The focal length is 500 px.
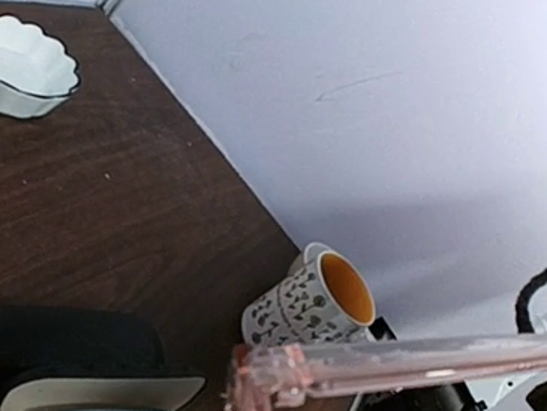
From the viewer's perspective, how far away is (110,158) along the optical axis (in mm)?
547

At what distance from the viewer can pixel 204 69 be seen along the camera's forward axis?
2.624 feet

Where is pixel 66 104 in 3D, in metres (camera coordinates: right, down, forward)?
(-0.238, -0.123, 0.549)

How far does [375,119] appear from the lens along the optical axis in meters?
0.722

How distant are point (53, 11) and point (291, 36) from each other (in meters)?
0.355

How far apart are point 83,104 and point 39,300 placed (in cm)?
28.8

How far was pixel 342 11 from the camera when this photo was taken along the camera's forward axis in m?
0.702

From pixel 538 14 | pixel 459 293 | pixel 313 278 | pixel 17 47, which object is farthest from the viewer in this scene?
pixel 459 293

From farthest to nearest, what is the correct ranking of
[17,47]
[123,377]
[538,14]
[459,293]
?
[459,293]
[538,14]
[17,47]
[123,377]

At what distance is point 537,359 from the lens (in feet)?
0.329

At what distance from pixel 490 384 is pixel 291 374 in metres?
0.483

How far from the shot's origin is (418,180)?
0.716 meters

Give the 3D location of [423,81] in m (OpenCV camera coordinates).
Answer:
(0.212, -0.177, 0.684)

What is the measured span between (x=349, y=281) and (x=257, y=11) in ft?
1.478

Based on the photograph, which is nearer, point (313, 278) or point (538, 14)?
point (313, 278)

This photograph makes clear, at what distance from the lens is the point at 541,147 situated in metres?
0.641

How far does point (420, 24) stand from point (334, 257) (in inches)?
14.65

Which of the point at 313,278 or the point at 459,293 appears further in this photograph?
the point at 459,293

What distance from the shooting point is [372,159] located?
0.734 metres

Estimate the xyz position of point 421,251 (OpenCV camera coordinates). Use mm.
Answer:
(224, 65, 737)

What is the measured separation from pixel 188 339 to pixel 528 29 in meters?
0.592

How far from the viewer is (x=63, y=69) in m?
0.523

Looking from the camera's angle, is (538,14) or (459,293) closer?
(538,14)
